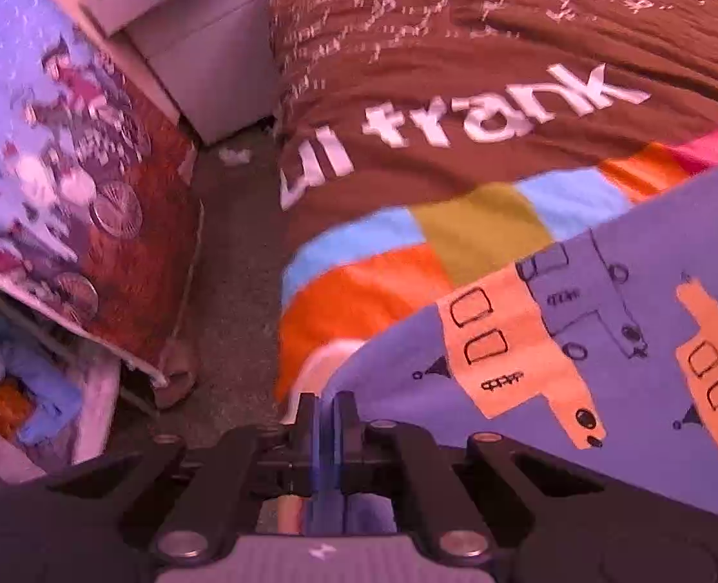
So how far away from us is pixel (193,506) in this picture, in inches? Answer in JSON.
=> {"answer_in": 2.6}
the depth at pixel (92,487), in inches? Answer in JSON.
=> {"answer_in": 2.9}
Depth check: which is nearer the camera, pixel (376,313) or pixel (593,500)? Answer in JSON.
=> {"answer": "pixel (593,500)"}
What distance separates pixel (682,459) from the camera, in inches? Answer in JSON.
=> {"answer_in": 5.4}
What distance is pixel (414,404) from the camera at, in inches? Answer in JSON.
=> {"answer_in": 6.5}
Pixel (231,516) is how far from the camera, in inches? Answer in JSON.
=> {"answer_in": 2.6}
Say how far pixel (231,516) is from pixel (414,404). (in inches) Answer in JSON.
=> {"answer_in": 4.2}
